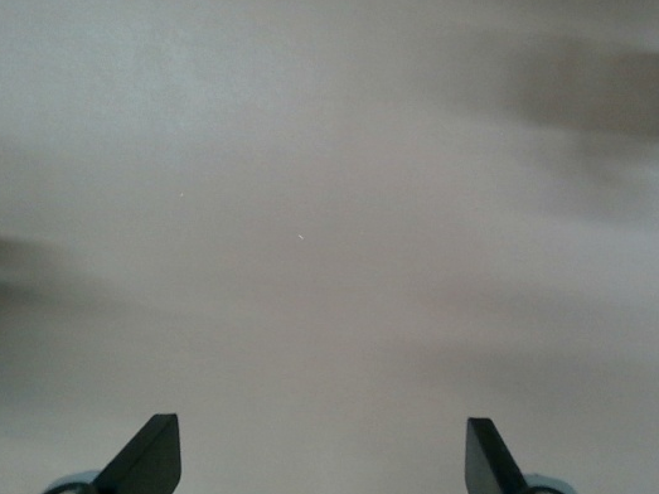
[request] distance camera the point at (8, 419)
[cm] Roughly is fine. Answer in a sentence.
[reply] The camera is 67 cm from the point at (8, 419).
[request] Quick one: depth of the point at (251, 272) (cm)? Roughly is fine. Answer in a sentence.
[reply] I'd say 61 cm.
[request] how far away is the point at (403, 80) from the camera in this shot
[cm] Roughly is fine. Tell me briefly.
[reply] 56 cm from the camera.
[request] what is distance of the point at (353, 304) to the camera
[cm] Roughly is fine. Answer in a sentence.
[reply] The depth is 61 cm.
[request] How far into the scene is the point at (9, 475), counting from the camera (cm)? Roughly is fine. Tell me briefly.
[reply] Roughly 69 cm from the viewpoint.
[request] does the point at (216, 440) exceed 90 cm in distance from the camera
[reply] No.
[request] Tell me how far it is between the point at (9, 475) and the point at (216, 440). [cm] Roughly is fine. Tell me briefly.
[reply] Around 29 cm.
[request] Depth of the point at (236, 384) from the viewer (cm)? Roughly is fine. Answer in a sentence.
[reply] Its depth is about 64 cm.
